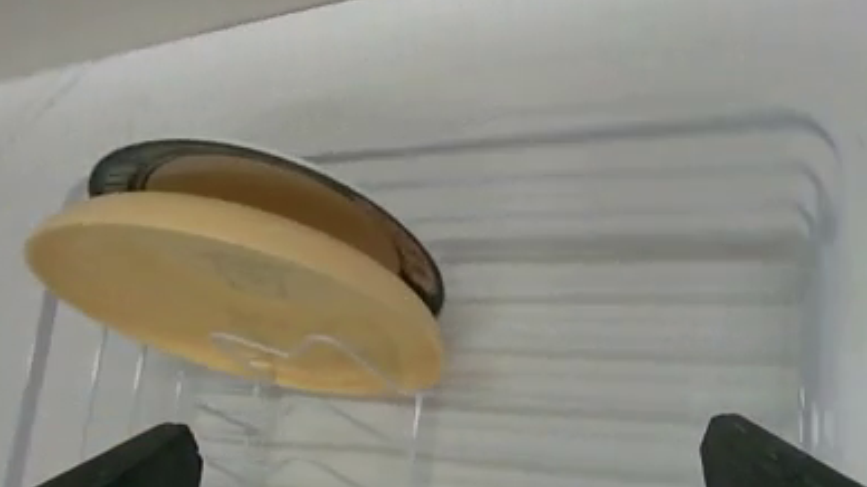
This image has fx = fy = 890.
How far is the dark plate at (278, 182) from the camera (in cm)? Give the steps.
Real span ≈ 14.7 cm
Opposite edges: (115, 150), (433, 262)
Apparent span = √((433 - 115)² + (262 - 150)²) = 337 px
Distance = focal length · real span / apparent span = 890 · 14.7 / 337 = 38.8 cm
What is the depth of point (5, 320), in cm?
64.0
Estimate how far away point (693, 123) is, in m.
0.464
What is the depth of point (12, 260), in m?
0.653
